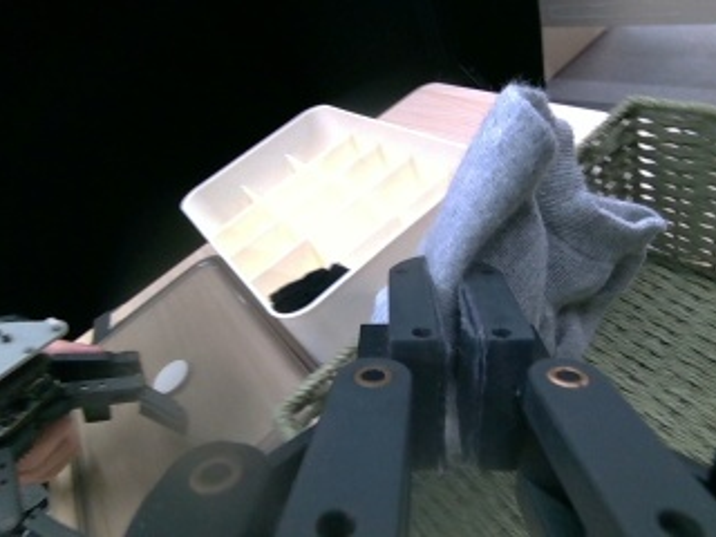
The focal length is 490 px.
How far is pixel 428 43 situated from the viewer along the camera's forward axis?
1.526m

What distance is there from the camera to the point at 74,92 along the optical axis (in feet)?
3.696

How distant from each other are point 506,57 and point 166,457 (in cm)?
137.3

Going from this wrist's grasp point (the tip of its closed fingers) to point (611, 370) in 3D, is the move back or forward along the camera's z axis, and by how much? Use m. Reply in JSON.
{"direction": "forward", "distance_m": 0.164}

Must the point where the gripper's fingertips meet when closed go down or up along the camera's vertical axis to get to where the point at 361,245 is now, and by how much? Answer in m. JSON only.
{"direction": "up", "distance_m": 0.030}

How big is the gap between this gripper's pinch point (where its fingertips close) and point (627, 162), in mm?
236

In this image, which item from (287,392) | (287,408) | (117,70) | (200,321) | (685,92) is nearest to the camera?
(287,408)

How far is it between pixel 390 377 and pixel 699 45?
2.041 meters

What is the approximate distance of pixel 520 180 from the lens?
9.5 centimetres

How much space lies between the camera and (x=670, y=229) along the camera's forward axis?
297 mm

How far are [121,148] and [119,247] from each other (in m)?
0.256

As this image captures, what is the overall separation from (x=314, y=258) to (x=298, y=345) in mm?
83

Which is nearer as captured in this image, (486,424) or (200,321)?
(486,424)

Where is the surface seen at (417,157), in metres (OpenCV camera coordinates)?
(0.056, -0.103, 0.450)

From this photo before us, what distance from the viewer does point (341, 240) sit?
482 millimetres

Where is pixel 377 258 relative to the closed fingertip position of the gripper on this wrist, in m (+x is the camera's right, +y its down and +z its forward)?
(-0.004, -0.015, 0.223)

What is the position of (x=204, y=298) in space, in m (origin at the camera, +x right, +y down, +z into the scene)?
(-0.160, 0.032, 0.525)

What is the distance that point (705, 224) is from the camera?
10.83 inches

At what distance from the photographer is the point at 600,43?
6.040 ft

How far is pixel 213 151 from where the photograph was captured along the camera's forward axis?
133.8 cm

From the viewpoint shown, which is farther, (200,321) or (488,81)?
(488,81)

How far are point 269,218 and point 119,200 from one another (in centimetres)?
86.8

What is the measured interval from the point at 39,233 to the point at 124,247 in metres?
0.184

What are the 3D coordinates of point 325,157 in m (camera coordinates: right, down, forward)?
(-0.035, -0.123, 0.543)

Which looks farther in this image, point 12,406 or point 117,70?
point 117,70

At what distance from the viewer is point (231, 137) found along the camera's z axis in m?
1.350

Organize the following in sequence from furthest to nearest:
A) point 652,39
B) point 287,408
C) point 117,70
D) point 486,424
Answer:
point 652,39 > point 117,70 > point 287,408 > point 486,424
